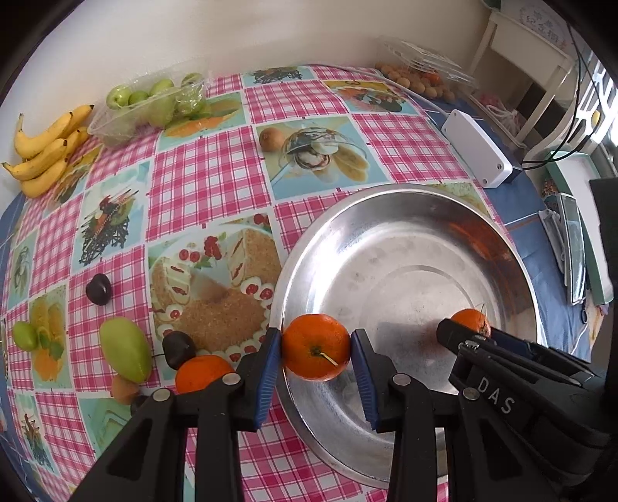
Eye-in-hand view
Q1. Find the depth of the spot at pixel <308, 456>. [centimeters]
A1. 13.0 cm

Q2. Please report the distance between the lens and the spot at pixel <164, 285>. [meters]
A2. 0.166 m

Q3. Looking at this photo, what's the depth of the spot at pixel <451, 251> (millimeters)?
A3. 191 mm

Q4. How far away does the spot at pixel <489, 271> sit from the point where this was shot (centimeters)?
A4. 18.2 cm

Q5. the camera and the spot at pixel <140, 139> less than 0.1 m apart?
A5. no

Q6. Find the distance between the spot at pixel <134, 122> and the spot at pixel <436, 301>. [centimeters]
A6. 40.2 cm

